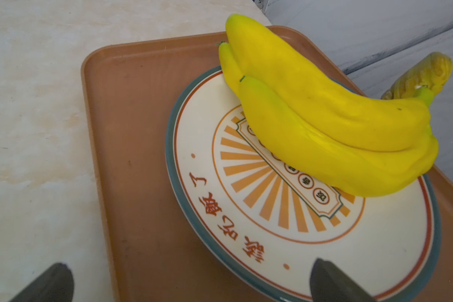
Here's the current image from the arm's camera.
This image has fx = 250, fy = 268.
**Question:** How far must the jaws travel forward to reach the level of the brown tray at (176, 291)? Give it in m.
**Answer:** 0.024 metres

**Question:** The brown tray relative to the end effector axis, up/down, as seen from the wrist camera? Give it in m.
**Answer:** Down by 0.059 metres

**Question:** How far is it, along the gripper's heading, from the fingertips to the patterned plate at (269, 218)? Give it in m.
**Answer:** 0.058 metres

**Question:** For alignment with the patterned plate, what lateral step should the arm take? Give it in m.
**Answer:** Right by 0.048 metres

